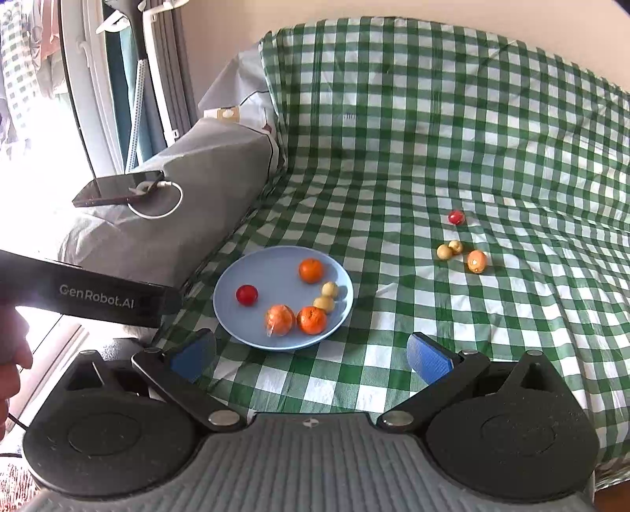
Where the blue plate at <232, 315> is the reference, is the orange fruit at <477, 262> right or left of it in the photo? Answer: right
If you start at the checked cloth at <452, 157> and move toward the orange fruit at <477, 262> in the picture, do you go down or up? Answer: down
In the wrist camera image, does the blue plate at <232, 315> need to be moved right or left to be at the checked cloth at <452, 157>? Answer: right
